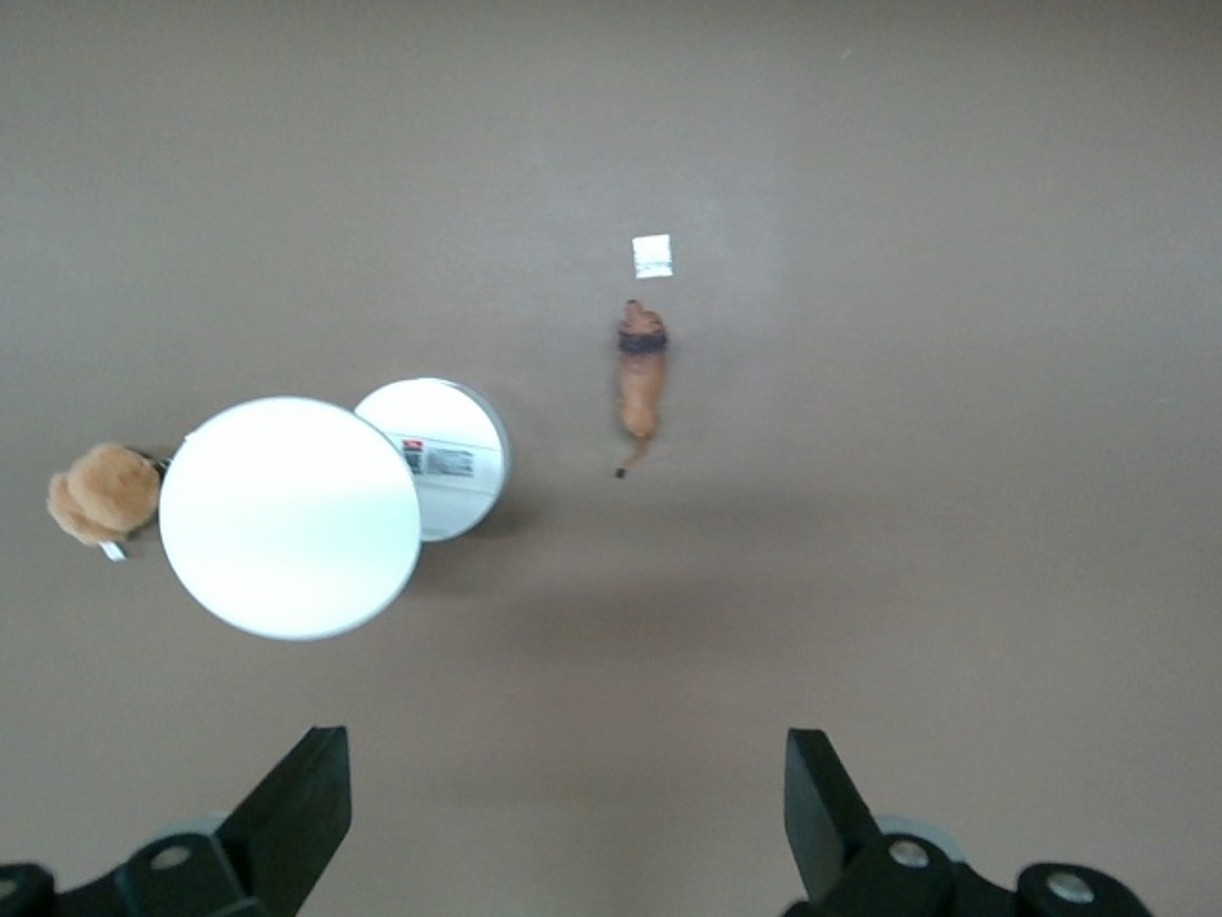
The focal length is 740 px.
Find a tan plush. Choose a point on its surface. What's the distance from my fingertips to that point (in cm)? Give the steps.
Where the fingertips would meet: pixel (570, 746), depth: about 16.4 cm
Tan plush: pixel (104, 497), depth: about 52.7 cm
Ahead = object depth - fingertip depth = 52.7 - 16.4 = 36.3 cm
Right of the fingertips: about -35.9 cm
Down from the fingertips: about -4.0 cm
Distance = sqrt(ahead^2 + right^2 + down^2) = sqrt(36.3^2 + (-35.9)^2 + (-4.0)^2) = 51.2 cm
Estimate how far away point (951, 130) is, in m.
0.523
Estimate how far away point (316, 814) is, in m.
0.134
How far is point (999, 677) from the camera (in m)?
0.587
